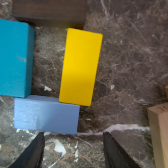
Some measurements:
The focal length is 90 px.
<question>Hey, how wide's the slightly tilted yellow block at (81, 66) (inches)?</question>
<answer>Around 1.2 in.</answer>
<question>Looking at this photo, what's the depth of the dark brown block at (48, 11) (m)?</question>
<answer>Around 0.077 m.</answer>
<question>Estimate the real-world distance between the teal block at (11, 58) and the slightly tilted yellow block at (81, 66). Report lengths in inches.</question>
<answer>Around 2.4 in.</answer>
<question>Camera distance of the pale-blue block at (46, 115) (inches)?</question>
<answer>Around 3.5 in.</answer>
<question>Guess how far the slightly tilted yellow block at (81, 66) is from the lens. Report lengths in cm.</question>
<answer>Around 8.2 cm.</answer>
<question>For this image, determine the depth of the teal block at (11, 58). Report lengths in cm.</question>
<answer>Around 8.1 cm.</answer>
